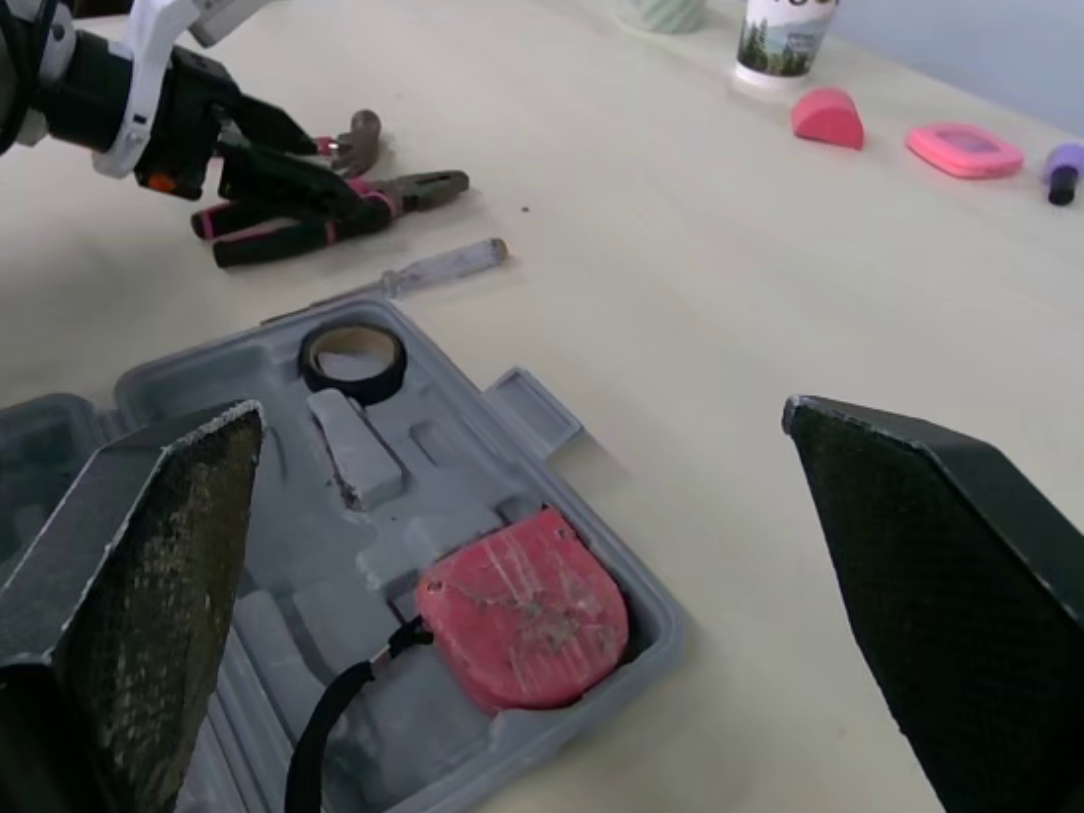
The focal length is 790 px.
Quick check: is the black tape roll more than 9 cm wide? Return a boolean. false
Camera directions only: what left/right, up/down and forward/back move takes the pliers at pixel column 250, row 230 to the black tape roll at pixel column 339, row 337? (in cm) right 5.5 cm, down 5.9 cm and back 6.3 cm
